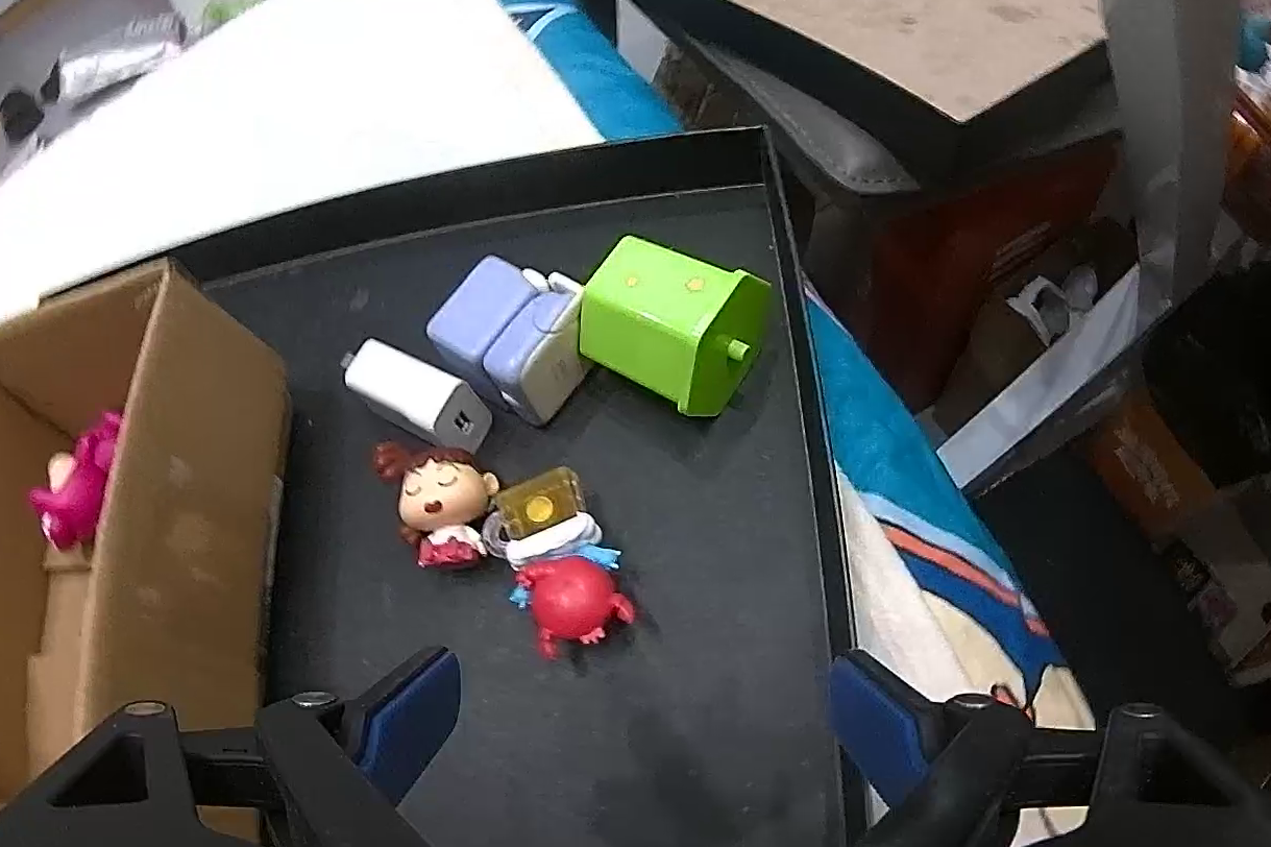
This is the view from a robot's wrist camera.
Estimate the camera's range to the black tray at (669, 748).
25.4 cm.

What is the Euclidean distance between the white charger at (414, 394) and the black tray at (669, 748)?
15.4 cm.

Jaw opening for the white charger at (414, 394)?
2.5 cm.

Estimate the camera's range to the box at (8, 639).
26.2 cm.

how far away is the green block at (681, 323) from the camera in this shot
25.4 cm.

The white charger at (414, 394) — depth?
27.4 cm.

